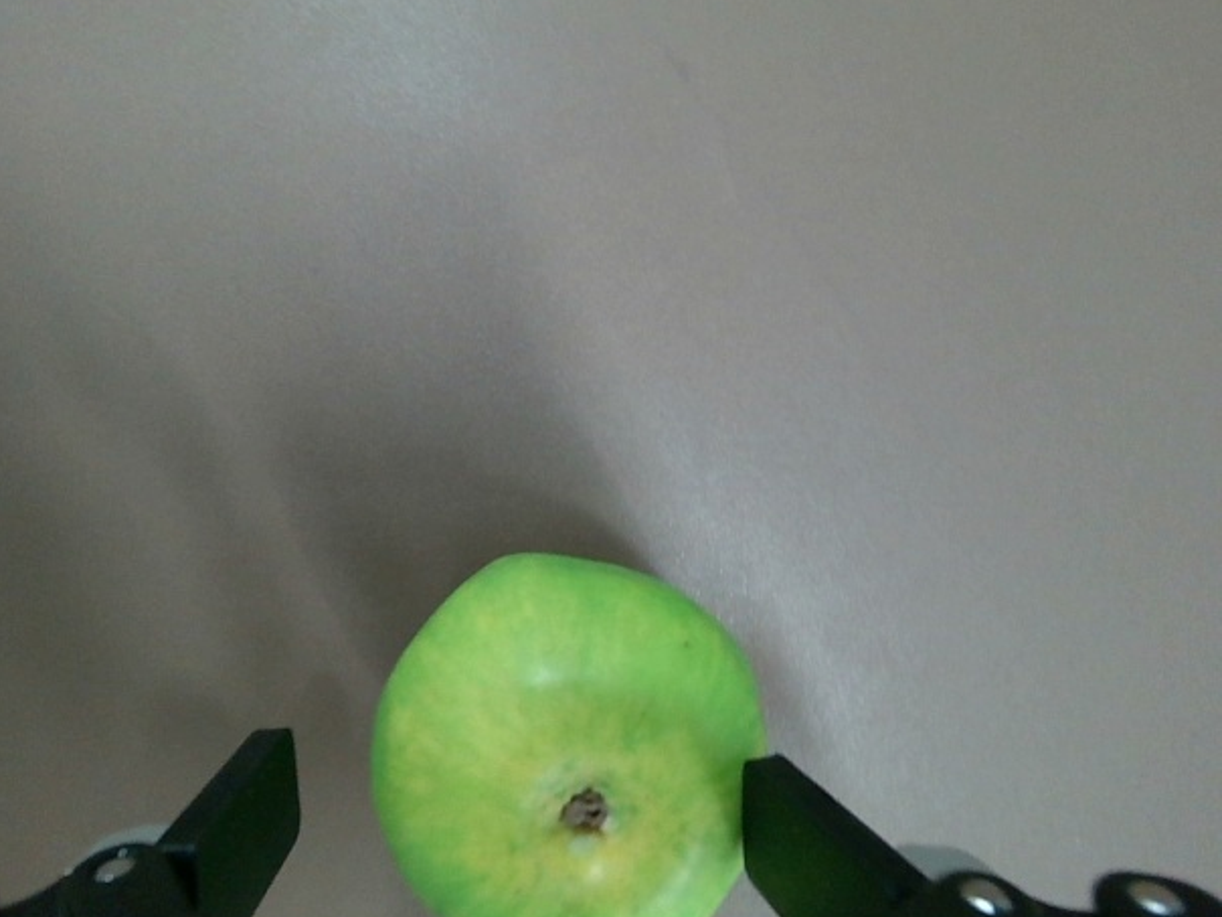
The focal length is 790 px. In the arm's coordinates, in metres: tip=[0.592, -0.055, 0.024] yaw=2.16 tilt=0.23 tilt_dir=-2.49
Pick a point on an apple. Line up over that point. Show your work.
Apple: at (567, 731)
Spot straight below the gripper: (528, 741)
Error right in the image ~ 0.010 m
Error up in the image ~ 0.009 m
Image right, in the arm's axes = (cos(yaw), sin(yaw)) = (cos(2.16), sin(2.16)) = (-0.556, 0.831)
Image up, in the arm's axes = (-sin(yaw), cos(yaw)) = (-0.831, -0.556)
Move = error right * image right + error up * image up = 0.010 * (-0.556, 0.831) + 0.009 * (-0.831, -0.556) = (-0.013, 0.003) m
New position = tip + move = (0.592, -0.055) + (-0.013, 0.003) = (0.579, -0.052) m
Length of the move = sqrt((-0.013)**2 + 0.003**2) = 0.013 m
Already lined up (within 0.02 m)? 0.013 < 0.02, so yes
